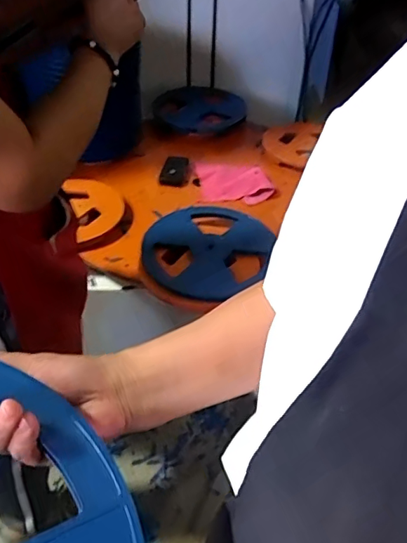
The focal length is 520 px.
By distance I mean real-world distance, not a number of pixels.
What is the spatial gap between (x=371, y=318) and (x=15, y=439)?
23.4 cm

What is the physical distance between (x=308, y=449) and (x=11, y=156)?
40.5cm

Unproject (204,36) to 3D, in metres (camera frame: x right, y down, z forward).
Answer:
(0.003, -0.752, 1.620)

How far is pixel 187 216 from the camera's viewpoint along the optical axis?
125.1 centimetres

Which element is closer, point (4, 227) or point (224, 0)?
point (4, 227)

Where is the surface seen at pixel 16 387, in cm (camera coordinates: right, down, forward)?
(-12.9, 8.0, 36.2)

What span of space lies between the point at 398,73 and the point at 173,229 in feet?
3.11

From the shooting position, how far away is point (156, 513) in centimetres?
127.0

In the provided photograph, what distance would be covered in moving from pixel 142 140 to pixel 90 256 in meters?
0.46

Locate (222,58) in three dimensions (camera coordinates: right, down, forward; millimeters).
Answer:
(61, -699, 1662)

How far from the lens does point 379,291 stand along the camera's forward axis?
0.779 feet

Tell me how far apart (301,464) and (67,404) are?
177 millimetres

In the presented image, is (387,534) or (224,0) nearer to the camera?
(387,534)

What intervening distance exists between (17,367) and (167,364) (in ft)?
0.36

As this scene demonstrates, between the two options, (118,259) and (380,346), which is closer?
(380,346)

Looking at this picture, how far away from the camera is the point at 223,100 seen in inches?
66.55

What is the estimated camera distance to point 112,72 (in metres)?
0.64

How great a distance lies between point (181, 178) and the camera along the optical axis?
1416mm

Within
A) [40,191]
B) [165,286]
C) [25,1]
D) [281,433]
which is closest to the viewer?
[281,433]

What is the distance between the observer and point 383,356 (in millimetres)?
235

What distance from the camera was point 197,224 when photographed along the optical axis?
4.058ft

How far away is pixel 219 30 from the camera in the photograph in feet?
5.26

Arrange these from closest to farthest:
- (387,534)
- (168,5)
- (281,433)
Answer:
(387,534), (281,433), (168,5)
